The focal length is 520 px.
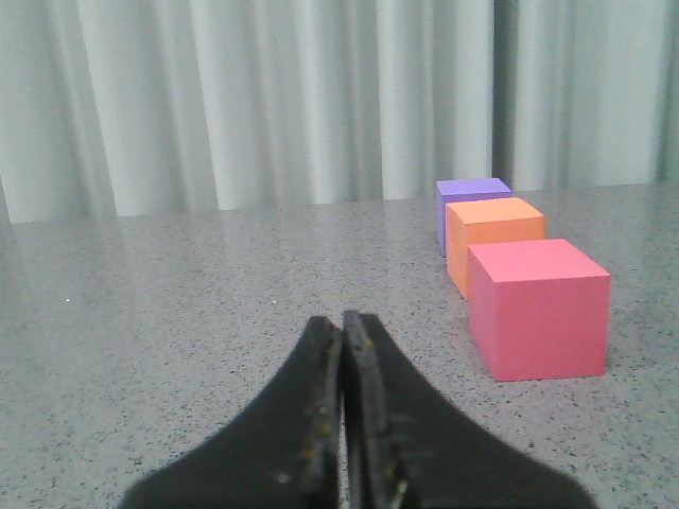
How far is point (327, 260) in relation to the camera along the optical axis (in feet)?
1.639

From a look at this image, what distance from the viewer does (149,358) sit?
34.7 cm

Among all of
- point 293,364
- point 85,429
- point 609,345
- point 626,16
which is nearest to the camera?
point 293,364

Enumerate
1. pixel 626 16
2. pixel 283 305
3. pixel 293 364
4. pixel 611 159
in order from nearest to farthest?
pixel 293 364 < pixel 283 305 < pixel 626 16 < pixel 611 159

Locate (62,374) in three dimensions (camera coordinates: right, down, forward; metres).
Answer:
(-0.178, 0.092, 0.336)

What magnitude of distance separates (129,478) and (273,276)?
244mm

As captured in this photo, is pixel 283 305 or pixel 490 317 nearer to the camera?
pixel 490 317

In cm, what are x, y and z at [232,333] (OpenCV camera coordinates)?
(-7.6, 7.3, 37.0)

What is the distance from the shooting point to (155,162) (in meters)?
0.727

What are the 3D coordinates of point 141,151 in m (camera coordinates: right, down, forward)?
(-0.272, -0.109, 0.715)

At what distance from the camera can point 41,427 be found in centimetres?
28.4

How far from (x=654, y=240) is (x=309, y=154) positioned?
1.379ft

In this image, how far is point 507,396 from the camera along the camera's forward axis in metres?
0.279

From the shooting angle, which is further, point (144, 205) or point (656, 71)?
point (144, 205)

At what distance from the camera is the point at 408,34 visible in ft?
2.179

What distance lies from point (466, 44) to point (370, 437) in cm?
65.9

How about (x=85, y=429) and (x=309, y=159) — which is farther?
(x=309, y=159)

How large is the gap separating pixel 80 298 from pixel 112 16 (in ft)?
1.304

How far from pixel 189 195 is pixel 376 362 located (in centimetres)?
70.4

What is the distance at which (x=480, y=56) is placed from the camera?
65.6 cm

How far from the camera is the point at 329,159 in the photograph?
2.317 ft

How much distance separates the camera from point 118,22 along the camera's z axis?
2.203 ft

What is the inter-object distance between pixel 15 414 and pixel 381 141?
524 mm
